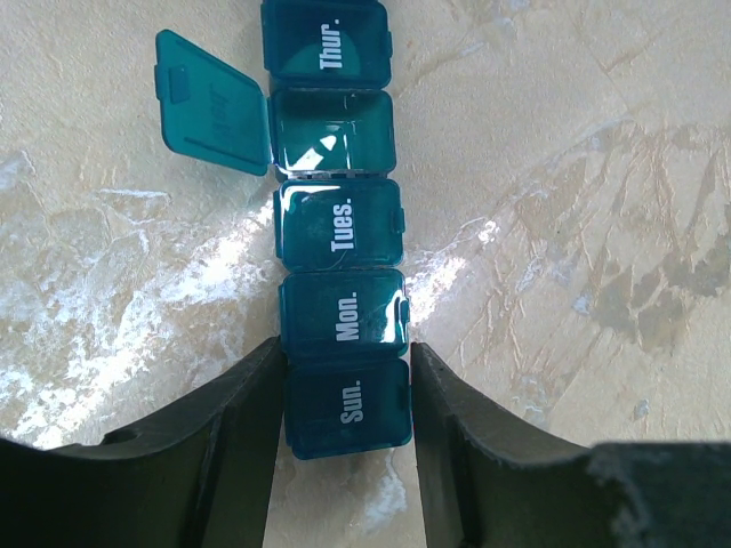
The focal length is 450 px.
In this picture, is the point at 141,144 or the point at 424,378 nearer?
the point at 424,378

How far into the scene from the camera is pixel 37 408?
0.139 metres

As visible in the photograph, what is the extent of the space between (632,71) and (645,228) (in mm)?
68

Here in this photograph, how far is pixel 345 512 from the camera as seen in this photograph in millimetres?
160

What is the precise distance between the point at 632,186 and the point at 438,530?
166 millimetres

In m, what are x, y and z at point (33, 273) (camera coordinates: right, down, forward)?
(-0.108, -0.001, 0.140)

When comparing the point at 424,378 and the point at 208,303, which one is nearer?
the point at 424,378

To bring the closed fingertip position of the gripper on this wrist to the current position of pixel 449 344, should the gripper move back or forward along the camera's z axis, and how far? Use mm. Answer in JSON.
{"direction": "forward", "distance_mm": 22}

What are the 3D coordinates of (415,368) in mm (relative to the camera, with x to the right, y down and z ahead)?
(12, 27, 132)

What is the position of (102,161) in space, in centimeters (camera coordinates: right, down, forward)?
(-8.9, -3.8, 14.4)

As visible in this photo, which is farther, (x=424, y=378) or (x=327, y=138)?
(x=327, y=138)

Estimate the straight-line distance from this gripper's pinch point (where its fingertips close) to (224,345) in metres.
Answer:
0.043

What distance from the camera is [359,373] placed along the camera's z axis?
13.9cm

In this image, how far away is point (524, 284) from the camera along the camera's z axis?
0.178 metres

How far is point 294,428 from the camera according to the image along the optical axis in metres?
0.134

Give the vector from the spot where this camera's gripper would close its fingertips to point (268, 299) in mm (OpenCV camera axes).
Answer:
(-28, -17, 7)

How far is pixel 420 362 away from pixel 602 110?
14.1 cm

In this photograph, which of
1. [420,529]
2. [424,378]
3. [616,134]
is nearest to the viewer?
[424,378]

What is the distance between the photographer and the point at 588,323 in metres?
0.184

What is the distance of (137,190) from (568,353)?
0.173 metres

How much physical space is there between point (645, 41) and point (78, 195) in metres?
0.233

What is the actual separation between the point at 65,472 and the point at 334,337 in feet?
0.316

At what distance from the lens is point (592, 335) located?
0.604ft

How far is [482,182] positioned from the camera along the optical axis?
0.174m

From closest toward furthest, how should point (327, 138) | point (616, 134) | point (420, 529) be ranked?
point (327, 138) → point (420, 529) → point (616, 134)

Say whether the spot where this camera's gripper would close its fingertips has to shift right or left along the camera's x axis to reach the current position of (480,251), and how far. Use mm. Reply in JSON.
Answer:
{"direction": "right", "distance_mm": 50}

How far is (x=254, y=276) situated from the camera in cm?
15.5
